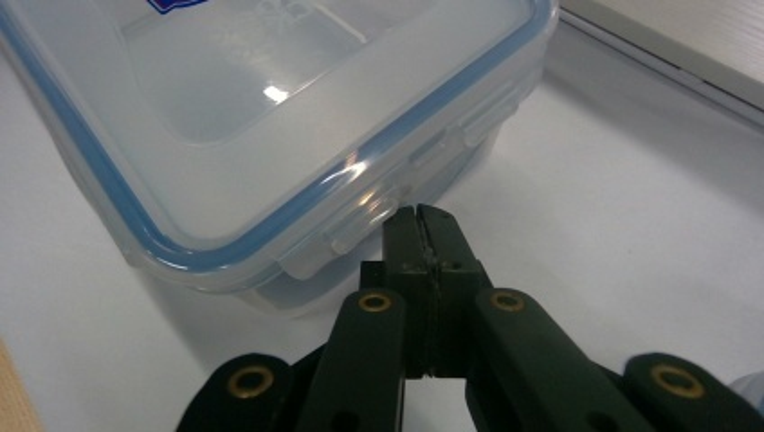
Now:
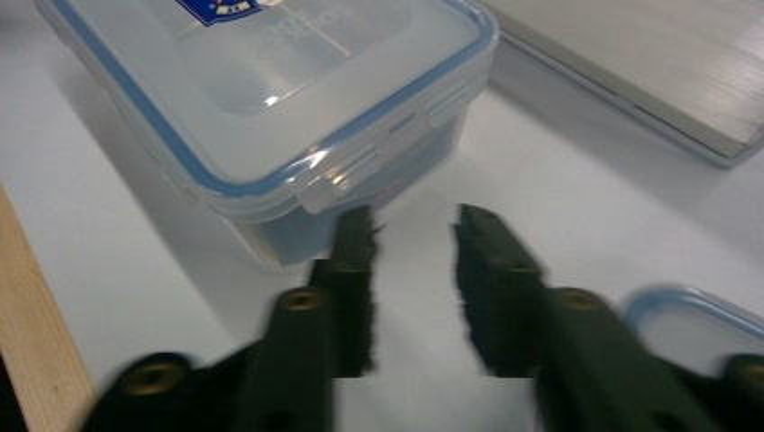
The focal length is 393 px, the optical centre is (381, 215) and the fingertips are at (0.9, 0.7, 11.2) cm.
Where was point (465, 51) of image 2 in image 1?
[514, 37]
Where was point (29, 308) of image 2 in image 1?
out of view
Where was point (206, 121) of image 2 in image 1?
[159, 154]
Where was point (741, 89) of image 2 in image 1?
out of view
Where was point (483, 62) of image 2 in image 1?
[537, 52]
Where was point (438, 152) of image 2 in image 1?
[470, 164]
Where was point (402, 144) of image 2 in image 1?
[426, 175]
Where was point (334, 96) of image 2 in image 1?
[341, 104]
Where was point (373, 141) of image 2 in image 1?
[388, 175]
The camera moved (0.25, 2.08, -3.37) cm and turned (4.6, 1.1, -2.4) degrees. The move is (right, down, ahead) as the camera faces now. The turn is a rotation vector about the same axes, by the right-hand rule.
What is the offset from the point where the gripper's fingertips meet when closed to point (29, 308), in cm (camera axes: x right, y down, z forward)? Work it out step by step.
Match in image 1: out of view, so can't triangulate
Estimated depth ≈ 16.1 cm
Right of the camera = (x − centre x) × depth ÷ focal length = (29 − 381) × 16.1 ÷ 393 = -14.4 cm
Down from the camera = (y − centre y) × depth ÷ focal length = (308 − 215) × 16.1 ÷ 393 = 3.8 cm
From the fingertips = (right, down, depth) − fingertips = (-14.4, 3.8, 16.1) − (0.9, 0.7, 11.2) = (-15.3, 3.1, 4.9) cm
Would closing now pinch that exact spot? no
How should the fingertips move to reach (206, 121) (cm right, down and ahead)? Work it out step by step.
Match in image 1: (159, 154)
Lens distortion: small
Corrected for the turn = (159, 154) rotated by (-4.6, -1.1, 2.4) degrees = (153, 176)
Disparity in y = 176 − 121 = 55 px
Pixels from centre = 176 − 215 = -39 px
Depth = (focal length × move down − pixels from centre × move ahead) ÷ disparity = (393 × 2.08 − (-39) × (-3.37)) ÷ 55 = (817.44 − 131.43) ÷ 55 = 686.01 ÷ 55 = 12.5 cm
Right of the camera = (x − centre x) × depth ÷ focal length = (206 − 381) × 12.5 ÷ 393 = -5.6 cm
Down from the camera = (y − centre y) × depth ÷ focal length = (121 − 215) × 12.5 ÷ 393 = -3.0 cm
From the fingertips = (right, down, depth) − fingertips = (-5.6, -3.0, 12.5) − (0.9, 0.7, 11.2) = (-6.5, -3.7, 1.3) cm
Would closing now pinch that exact spot? no
